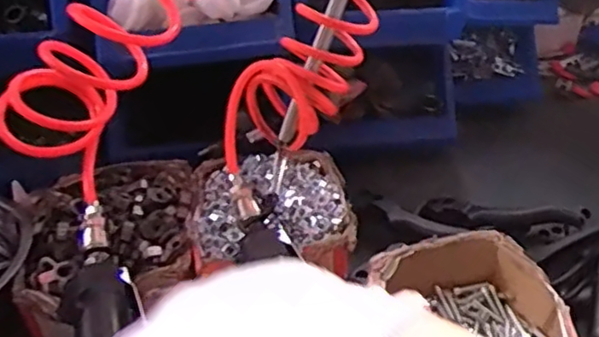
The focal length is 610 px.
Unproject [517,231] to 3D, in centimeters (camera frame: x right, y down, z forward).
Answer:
(23.3, 6.7, 62.7)

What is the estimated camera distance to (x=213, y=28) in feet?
2.21

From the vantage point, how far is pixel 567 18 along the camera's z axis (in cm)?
94.9

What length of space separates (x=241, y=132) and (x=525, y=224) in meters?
0.32

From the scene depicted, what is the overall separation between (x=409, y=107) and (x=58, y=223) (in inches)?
16.64

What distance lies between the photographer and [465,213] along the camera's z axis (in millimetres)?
648

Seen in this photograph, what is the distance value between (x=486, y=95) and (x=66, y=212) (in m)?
0.54

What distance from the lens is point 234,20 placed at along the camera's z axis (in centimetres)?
67.1

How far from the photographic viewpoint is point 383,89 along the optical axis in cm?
78.5

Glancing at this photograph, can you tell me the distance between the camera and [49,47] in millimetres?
580

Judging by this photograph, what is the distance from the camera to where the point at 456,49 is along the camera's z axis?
834mm

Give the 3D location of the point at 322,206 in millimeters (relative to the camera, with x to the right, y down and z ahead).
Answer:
(27, 36, 608)

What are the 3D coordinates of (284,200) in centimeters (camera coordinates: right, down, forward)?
(-0.9, 2.9, 60.7)

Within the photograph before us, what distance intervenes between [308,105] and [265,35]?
5.65 inches

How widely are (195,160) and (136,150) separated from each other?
8.2cm

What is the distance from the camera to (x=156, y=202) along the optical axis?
618 millimetres

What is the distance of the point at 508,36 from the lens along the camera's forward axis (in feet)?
2.82
